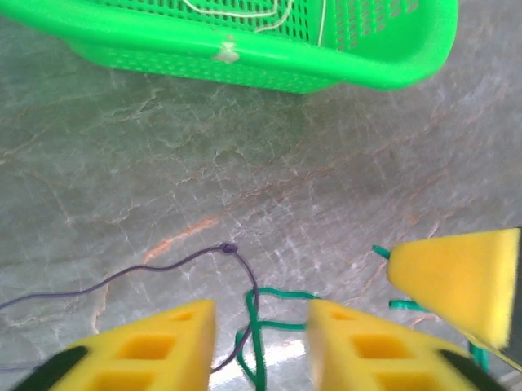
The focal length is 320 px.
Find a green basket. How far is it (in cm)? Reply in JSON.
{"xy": [376, 44], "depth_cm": 22.7}
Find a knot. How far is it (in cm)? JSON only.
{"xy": [227, 248], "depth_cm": 22.4}
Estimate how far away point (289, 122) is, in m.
0.256
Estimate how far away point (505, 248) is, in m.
0.092
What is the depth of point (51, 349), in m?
0.179
